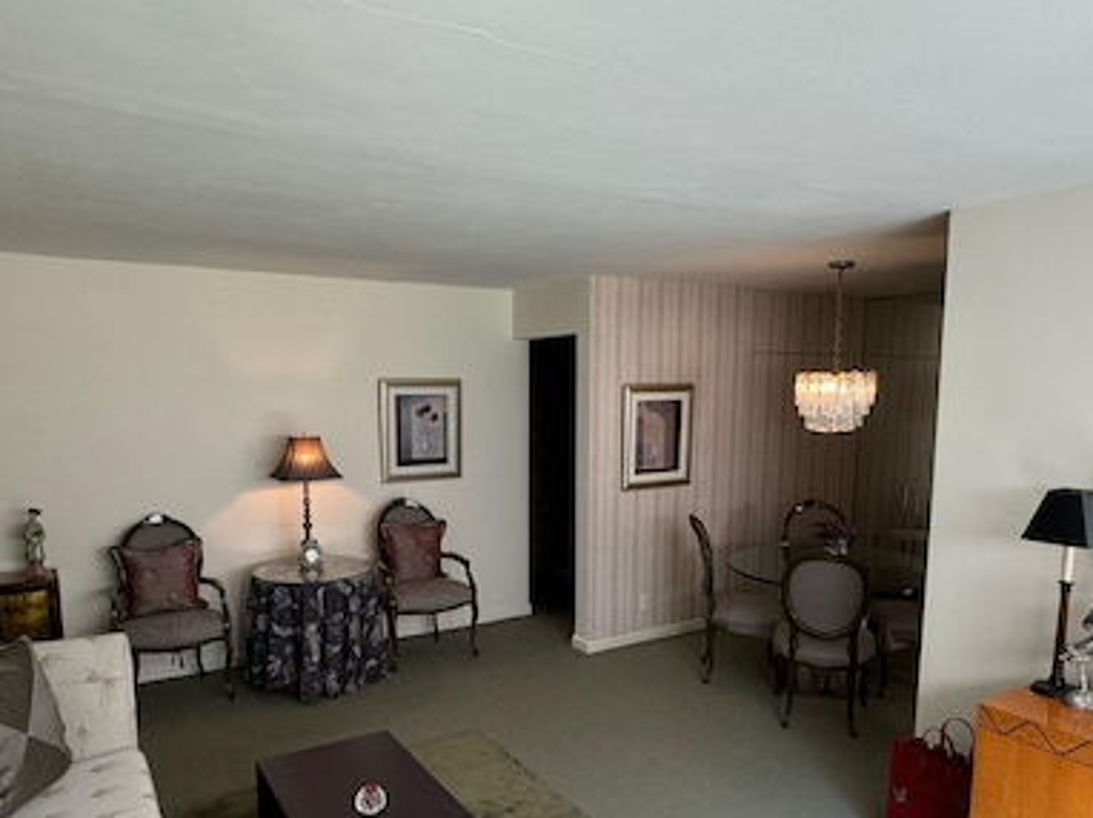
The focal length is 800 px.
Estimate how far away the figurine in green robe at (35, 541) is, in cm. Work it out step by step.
Endpoints: (34, 507), (34, 574)
Physical size ≈ 34.7 cm
Size in pixels = 574 - 507 = 67 px
Depth = focal length * physical size / size in pixels = 800 * 34.7 / 67 = 414.3 cm
